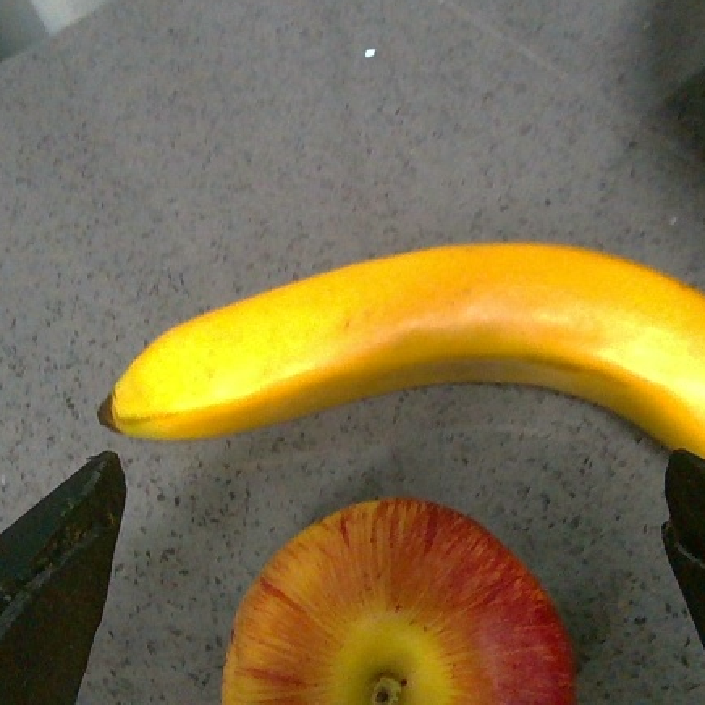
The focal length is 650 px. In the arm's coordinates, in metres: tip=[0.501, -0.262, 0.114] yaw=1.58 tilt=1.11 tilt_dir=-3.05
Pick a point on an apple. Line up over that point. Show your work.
Apple: pixel (398, 610)
Where the gripper would land: (388, 505)
Error right in the picture ≈ 0.001 m
Error up in the picture ≈ -0.018 m
Picture right, in the arm's axes = (cos(yaw), sin(yaw)) = (cos(1.58), sin(1.58)) = (-0.009, 1.000)
Picture up, in the arm's axes = (-sin(yaw), cos(yaw)) = (-1.000, -0.009)
Move = error right * picture right + error up * picture up = 0.001 * (-0.009, 1.000) + (-0.018) * (-1.000, -0.009) = (0.018, 0.001) m
Goal = tip + move = (0.501, -0.262) + (0.018, 0.001) = (0.519, -0.261) m
Distance to move = sqrt(0.018^2 + 0.001^2) = 0.018 m
Lined up before the move (within 0.02 m)? 0.018 < 0.02, so yes
